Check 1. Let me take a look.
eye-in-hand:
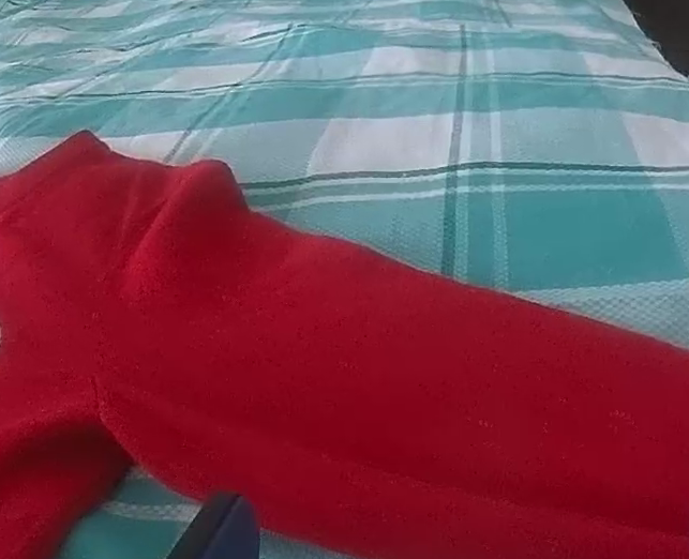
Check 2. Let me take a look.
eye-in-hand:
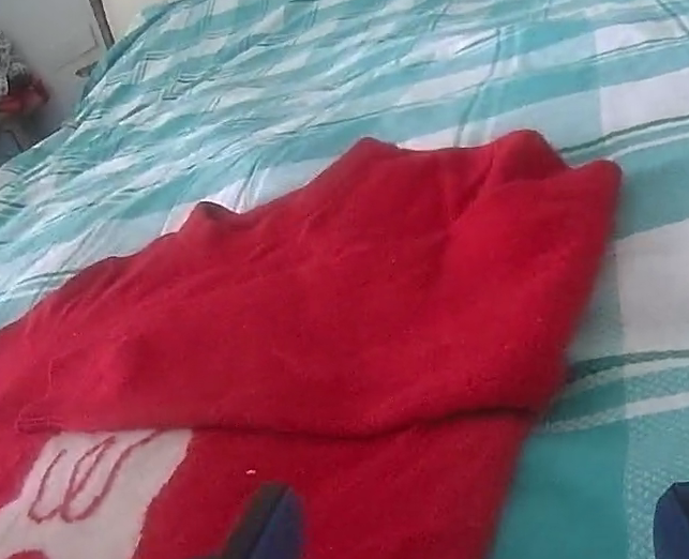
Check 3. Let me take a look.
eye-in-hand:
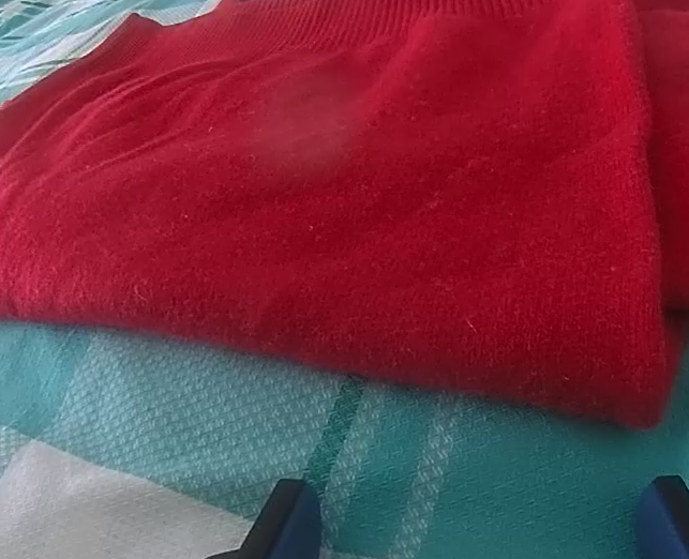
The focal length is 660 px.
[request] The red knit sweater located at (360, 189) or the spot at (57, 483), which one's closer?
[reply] That would be the spot at (57, 483).
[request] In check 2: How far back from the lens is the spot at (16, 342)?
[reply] Roughly 45.8 cm.
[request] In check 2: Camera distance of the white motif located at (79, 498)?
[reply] Its depth is about 25.6 cm.
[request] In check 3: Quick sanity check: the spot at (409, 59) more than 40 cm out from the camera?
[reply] No
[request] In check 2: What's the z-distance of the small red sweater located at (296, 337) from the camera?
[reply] Depth: 29.0 cm.
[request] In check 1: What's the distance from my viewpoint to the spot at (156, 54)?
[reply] The depth is 65.6 cm.
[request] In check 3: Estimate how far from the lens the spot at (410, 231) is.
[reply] The camera is 15.6 cm from the spot at (410, 231).
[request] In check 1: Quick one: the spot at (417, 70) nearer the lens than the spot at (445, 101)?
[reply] No
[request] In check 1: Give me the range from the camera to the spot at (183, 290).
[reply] Around 26.1 cm.
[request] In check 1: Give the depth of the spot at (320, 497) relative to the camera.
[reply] Roughly 17.9 cm from the viewpoint.
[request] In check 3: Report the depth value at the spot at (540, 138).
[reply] It's about 16.9 cm away.
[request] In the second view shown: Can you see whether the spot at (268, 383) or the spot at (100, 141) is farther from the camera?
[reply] Farther: the spot at (100, 141)
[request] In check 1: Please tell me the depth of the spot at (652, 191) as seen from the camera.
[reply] Close to 28.3 cm.
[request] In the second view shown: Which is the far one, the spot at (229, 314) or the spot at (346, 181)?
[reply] Looks like the spot at (346, 181).
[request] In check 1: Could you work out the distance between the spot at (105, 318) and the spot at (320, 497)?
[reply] Approximately 12.6 cm.
